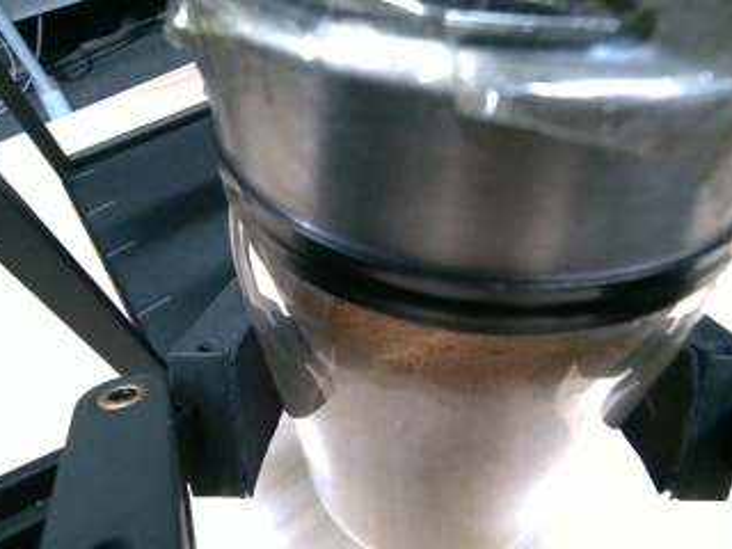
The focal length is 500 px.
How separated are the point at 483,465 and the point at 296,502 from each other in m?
0.144

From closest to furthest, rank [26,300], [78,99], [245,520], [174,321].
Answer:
[245,520], [174,321], [26,300], [78,99]

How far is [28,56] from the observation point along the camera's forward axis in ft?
6.096

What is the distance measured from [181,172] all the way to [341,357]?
0.924 ft

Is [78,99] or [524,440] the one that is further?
[78,99]

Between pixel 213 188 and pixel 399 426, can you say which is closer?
pixel 399 426

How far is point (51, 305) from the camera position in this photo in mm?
124

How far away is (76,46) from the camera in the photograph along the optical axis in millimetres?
2274

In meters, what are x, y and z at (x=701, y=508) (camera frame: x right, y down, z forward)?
(0.123, 0.086, 0.173)

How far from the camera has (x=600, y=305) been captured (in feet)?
0.179

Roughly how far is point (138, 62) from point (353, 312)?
2530 millimetres

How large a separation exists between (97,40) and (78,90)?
422mm

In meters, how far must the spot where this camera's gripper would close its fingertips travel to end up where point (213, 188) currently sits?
0.220

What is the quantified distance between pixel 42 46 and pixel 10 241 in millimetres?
2588

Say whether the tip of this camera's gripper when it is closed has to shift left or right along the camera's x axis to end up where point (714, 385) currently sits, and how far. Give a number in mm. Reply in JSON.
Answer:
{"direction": "right", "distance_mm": 33}

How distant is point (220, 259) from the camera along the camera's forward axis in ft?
0.845

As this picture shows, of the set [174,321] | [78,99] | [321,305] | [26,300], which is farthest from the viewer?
[78,99]

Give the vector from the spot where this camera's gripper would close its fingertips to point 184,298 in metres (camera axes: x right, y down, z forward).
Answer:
(-0.103, 0.004, 0.131)

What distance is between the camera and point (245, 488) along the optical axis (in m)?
0.076

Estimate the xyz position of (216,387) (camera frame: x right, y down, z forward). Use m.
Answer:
(-0.021, 0.016, 0.072)

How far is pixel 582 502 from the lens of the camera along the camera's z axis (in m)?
0.181

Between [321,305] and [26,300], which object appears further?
[26,300]

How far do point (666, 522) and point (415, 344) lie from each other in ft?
0.578

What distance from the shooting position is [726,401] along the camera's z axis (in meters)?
0.068

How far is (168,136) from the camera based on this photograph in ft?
1.138

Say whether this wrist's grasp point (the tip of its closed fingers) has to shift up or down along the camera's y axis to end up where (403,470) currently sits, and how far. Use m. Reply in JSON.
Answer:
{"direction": "down", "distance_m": 0.022}

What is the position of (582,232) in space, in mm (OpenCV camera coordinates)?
(22, -4, 50)
